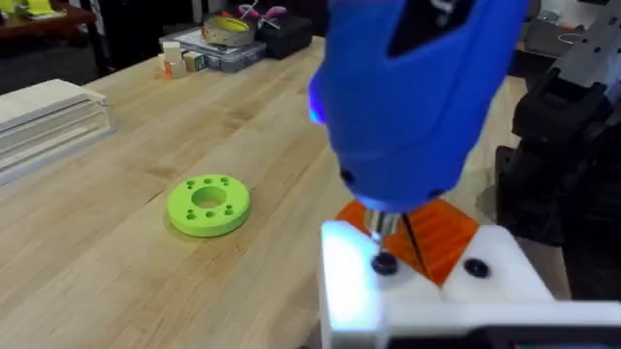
Question: Say which is nearer to the lens: the round green disc at (210, 203) or the spot at pixel (144, 55).
Answer: the round green disc at (210, 203)

Question: Find the depth of the spot at pixel (121, 325). Use centimeters. Roughly is fine.
Answer: 29 centimetres

Question: Find the distance between the spot at pixel (225, 207) and the camera. Use centimeters. Roughly is fine.
Answer: 38 centimetres

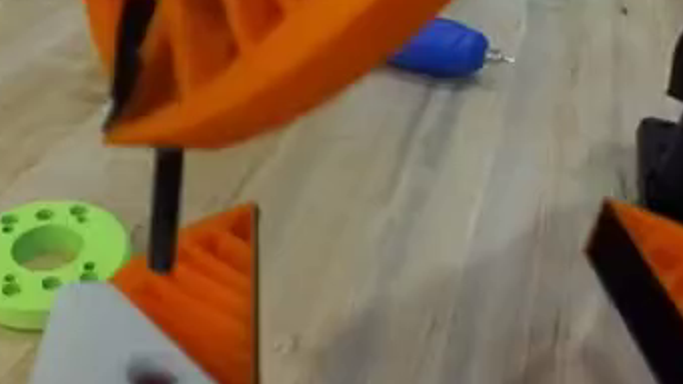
Question: Say which is nearer to the lens: the spot at pixel (359, 313) or the spot at pixel (671, 275).
Answer: the spot at pixel (671, 275)

Question: Find the depth of the spot at pixel (299, 171). Use centimeters. Roughly is fine.
Answer: 49 centimetres

Question: Find the distance between the spot at pixel (525, 317) and the camera. Use centimeters. Roughly is fine.
Answer: 41 centimetres

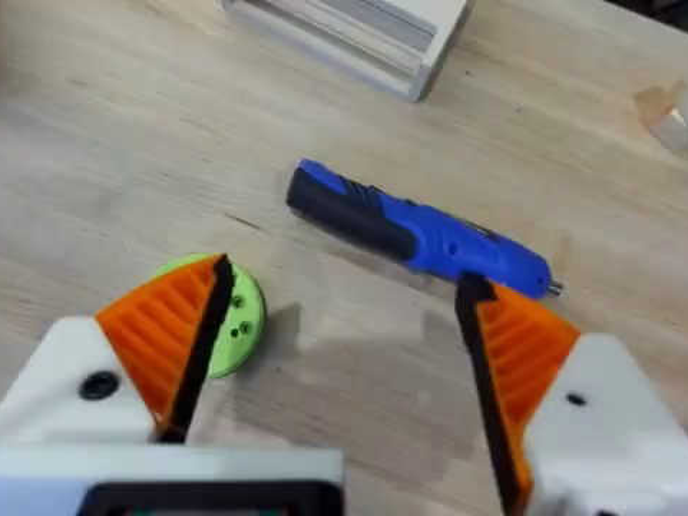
Question: Find the depth of the blue screwdriver at (422, 237). Use centimeters. Roughly is fine.
Answer: 36 centimetres

Question: Find the distance between the spot at pixel (218, 76) and the camera. Use centimeters. Roughly is fine.
Answer: 42 centimetres

